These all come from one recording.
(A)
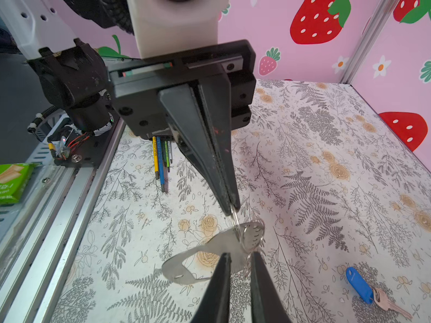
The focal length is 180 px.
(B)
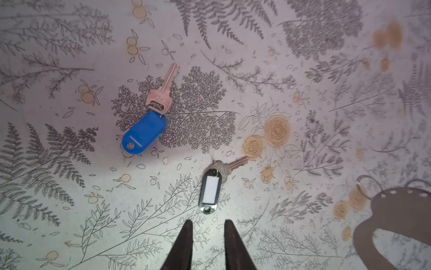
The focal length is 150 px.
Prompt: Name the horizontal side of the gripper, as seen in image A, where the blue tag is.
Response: right

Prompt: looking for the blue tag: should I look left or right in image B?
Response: left

